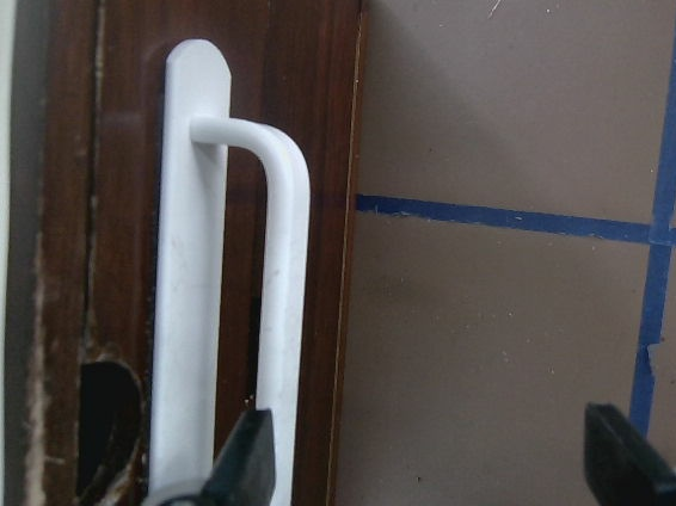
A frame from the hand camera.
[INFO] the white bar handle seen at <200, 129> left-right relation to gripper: Left.
